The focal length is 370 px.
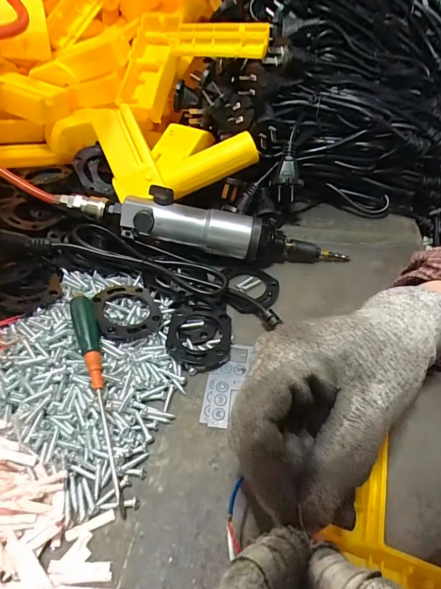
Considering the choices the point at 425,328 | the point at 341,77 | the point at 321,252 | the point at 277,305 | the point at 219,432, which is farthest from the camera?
the point at 341,77

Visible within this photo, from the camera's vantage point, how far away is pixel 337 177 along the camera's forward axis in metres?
0.406

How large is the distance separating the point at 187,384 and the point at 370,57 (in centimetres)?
40.7

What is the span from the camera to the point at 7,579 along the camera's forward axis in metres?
0.188

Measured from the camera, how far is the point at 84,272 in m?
0.325

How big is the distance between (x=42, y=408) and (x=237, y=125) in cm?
30.9

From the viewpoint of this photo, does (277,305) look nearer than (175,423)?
No

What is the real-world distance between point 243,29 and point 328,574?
435mm

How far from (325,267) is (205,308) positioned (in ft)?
0.417

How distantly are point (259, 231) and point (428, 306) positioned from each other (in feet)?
0.540

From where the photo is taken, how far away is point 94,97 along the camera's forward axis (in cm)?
40.8

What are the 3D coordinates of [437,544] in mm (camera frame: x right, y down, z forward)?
(117, 134, 198)

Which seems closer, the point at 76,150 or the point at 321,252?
the point at 321,252

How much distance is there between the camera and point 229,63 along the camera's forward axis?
15.51 inches

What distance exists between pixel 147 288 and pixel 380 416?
0.214m

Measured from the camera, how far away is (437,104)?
416mm

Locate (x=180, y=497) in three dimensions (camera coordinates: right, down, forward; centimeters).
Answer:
(-2.4, 12.1, 21.9)

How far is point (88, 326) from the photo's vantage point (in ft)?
0.870

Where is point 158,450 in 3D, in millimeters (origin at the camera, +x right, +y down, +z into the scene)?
(-40, 101, 239)

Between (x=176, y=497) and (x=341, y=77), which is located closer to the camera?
(x=176, y=497)

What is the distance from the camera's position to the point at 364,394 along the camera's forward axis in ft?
0.547

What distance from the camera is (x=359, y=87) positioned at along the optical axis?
0.393m

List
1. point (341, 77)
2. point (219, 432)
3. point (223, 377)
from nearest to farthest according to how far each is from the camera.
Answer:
point (219, 432) < point (223, 377) < point (341, 77)
